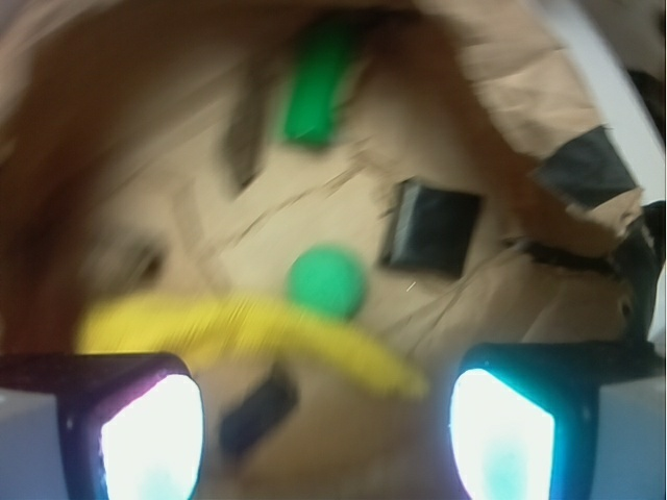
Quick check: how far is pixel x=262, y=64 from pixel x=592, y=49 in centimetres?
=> It comes to 22.9 centimeters.
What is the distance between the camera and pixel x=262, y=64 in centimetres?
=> It's 21.2 centimeters away.
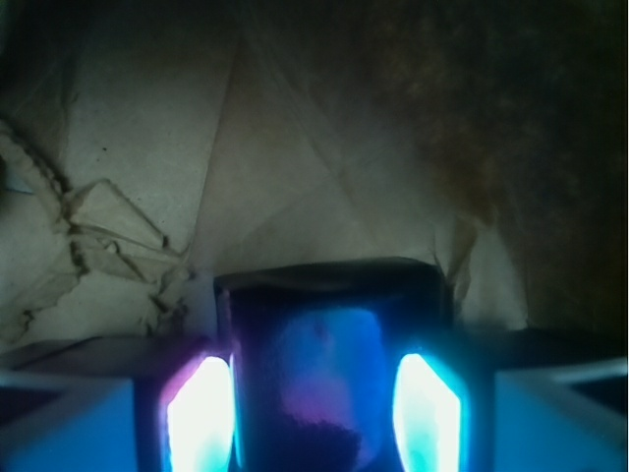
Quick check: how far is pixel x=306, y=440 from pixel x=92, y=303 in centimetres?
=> It comes to 5.9 centimeters.
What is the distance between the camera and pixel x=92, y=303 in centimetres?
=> It's 7.5 centimeters away.
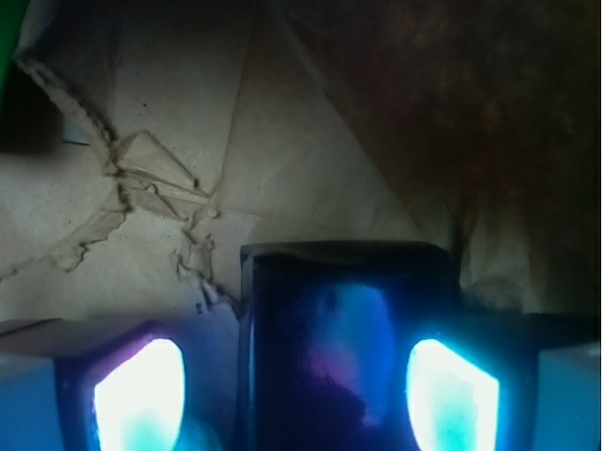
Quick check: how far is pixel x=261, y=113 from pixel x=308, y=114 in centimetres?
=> It comes to 1.4 centimeters.
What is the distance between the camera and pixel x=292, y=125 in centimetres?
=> It's 9.0 centimeters away.
